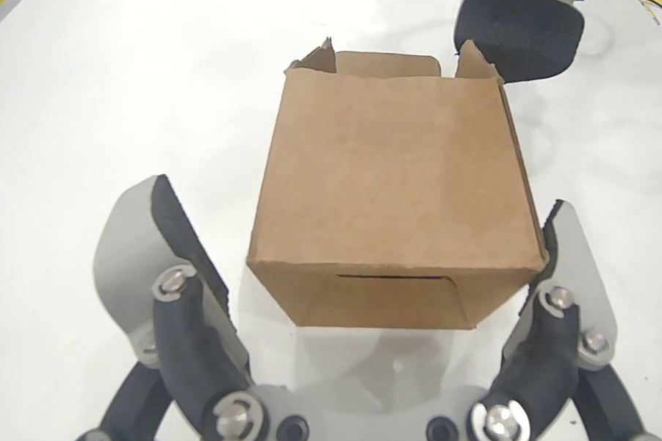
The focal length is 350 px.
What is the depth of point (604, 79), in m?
0.258
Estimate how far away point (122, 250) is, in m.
0.080
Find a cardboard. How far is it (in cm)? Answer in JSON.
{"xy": [394, 213], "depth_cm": 9.8}
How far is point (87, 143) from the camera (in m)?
0.217
